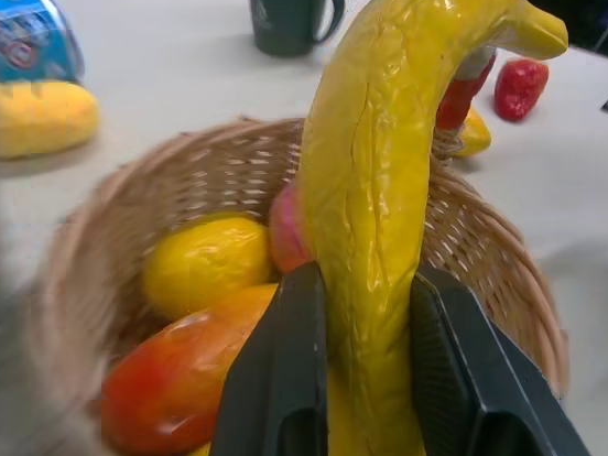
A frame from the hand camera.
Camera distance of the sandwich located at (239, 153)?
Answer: sandwich not found
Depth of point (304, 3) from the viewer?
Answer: about 460 mm
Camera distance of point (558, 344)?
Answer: about 165 mm
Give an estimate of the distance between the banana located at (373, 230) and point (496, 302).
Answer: about 153 mm
